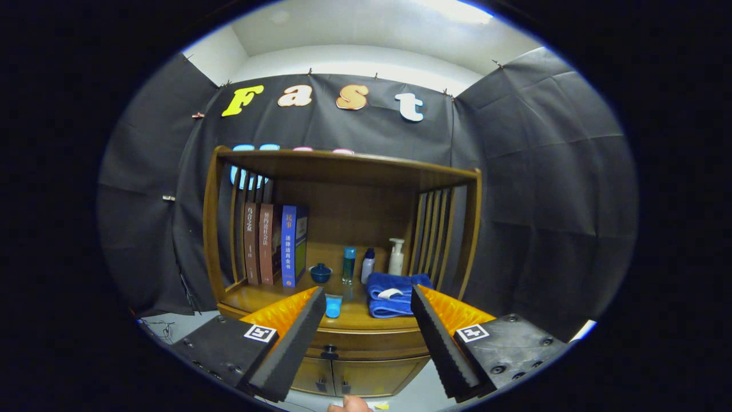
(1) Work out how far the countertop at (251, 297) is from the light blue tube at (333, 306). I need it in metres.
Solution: The distance is about 0.216 metres.
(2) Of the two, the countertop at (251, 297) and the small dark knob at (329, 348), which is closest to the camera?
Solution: It's the small dark knob.
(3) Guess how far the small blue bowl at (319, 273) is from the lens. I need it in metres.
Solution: Roughly 0.521 metres from the viewpoint.
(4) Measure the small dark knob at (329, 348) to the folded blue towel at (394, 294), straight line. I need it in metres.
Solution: The distance is about 0.212 metres.
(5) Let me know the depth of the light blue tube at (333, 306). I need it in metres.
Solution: That's 0.382 metres.
